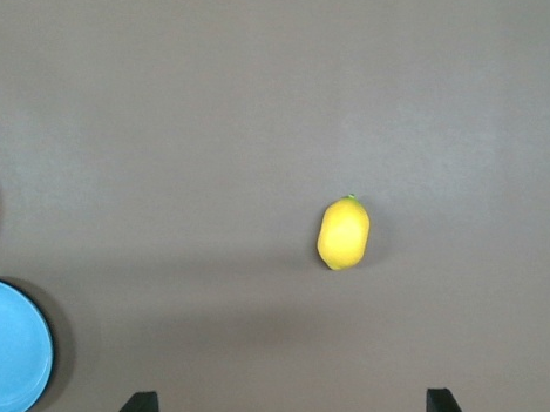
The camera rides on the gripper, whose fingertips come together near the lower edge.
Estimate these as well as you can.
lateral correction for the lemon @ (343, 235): right
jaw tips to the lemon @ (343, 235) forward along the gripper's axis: 37.2 centimetres
